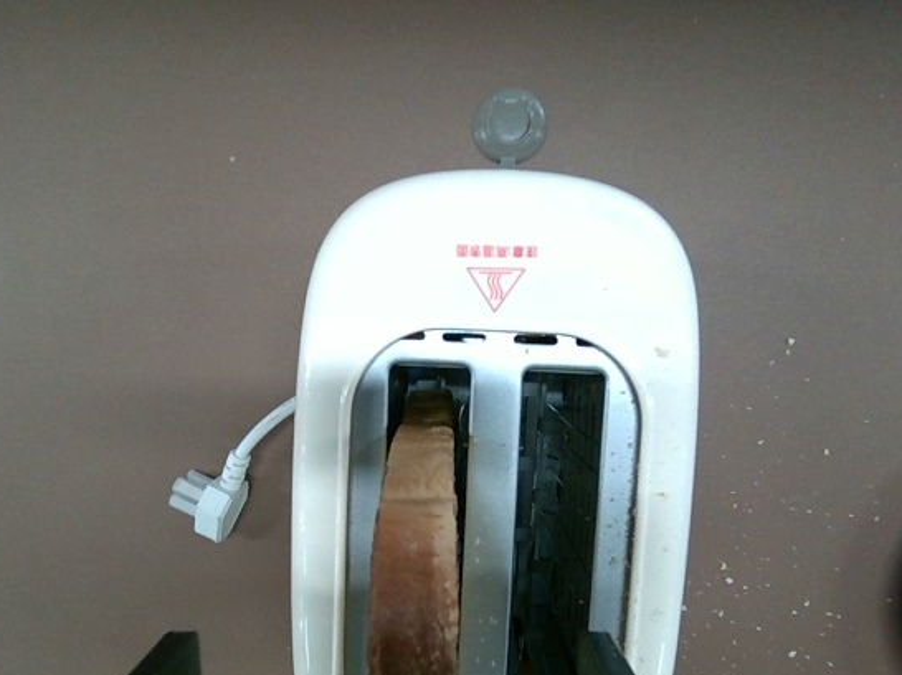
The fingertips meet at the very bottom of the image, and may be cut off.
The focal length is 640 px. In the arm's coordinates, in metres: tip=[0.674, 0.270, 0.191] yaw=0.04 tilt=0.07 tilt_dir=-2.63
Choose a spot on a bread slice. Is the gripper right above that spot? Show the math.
Bread slice: pixel (413, 639)
Spot straight below the gripper: (391, 645)
Offset right in the image: about 0.010 m
Offset up in the image: about 0.020 m
Image right, in the arm's axes = (cos(yaw), sin(yaw)) = (cos(0.04), sin(0.04)) = (0.999, 0.040)
Image up, in the arm's axes = (-sin(yaw), cos(yaw)) = (-0.040, 0.999)
Move = offset right * image right + offset up * image up = 0.010 * (0.999, 0.040) + 0.020 * (-0.040, 0.999) = (0.009, 0.020) m
Target = tip + move = (0.674, 0.270) + (0.009, 0.020) = (0.683, 0.290) m
Length of the move = sqrt(0.009^2 + 0.020^2) = 0.022 m
Lined up (within 0.02 m)? 0.022 >= 0.02, so no
